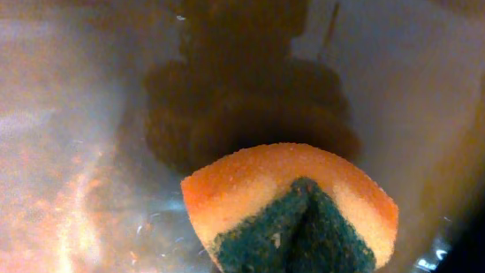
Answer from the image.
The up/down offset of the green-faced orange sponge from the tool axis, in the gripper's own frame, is 32 mm up.
